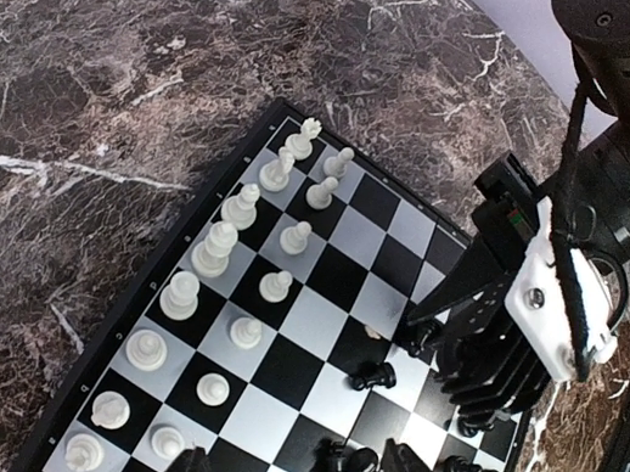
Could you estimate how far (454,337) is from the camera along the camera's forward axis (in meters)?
0.126

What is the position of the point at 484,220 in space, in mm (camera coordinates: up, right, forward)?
(7, 75, 175)

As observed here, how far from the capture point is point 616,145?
149 mm

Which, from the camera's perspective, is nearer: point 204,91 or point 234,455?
point 234,455

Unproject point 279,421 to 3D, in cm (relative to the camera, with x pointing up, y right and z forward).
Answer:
(-9.5, -1.8, 20.0)

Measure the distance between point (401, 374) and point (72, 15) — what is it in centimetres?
35.0

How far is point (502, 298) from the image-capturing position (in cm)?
12.4

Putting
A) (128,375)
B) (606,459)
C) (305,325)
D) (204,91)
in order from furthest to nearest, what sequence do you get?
(606,459) > (204,91) > (305,325) > (128,375)

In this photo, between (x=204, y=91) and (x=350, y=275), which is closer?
(x=350, y=275)

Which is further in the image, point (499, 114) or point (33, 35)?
point (499, 114)

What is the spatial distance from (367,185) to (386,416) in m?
0.148

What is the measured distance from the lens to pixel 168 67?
0.271m

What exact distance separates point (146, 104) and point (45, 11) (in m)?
0.132

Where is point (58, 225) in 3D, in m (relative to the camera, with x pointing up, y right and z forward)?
(0.007, -0.144, 0.205)

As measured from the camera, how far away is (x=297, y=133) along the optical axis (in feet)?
0.887

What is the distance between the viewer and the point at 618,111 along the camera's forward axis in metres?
0.124

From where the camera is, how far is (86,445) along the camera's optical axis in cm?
15.4

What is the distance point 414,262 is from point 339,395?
0.102m

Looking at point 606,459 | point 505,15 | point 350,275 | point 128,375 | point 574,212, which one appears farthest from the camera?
point 505,15

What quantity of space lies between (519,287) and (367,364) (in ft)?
0.430

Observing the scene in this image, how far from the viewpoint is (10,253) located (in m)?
0.188

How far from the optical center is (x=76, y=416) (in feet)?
0.530

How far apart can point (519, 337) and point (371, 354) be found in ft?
0.422
